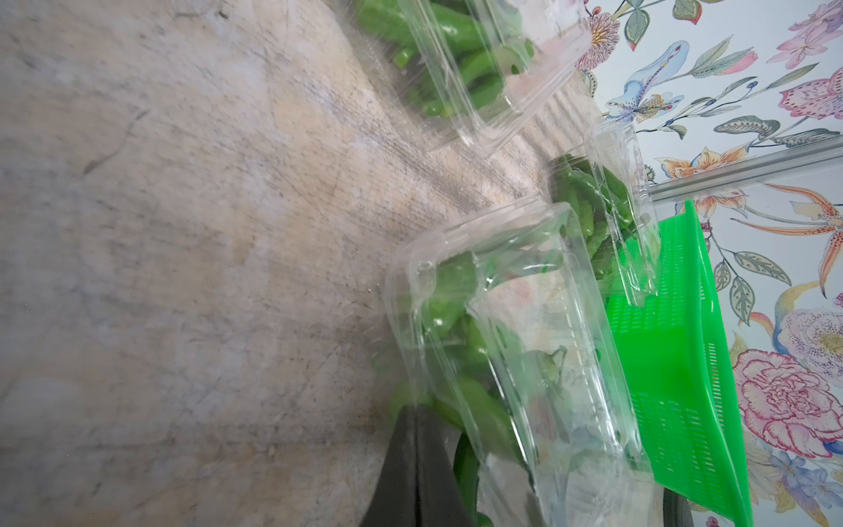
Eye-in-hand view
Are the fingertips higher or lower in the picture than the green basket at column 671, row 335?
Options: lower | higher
lower
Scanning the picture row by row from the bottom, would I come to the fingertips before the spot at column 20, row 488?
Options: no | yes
no
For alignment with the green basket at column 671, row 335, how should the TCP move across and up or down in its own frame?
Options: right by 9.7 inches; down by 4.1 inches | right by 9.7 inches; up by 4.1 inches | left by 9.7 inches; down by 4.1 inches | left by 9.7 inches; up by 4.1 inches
right by 9.7 inches; down by 4.1 inches
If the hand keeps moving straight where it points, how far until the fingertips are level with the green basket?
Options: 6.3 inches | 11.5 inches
6.3 inches
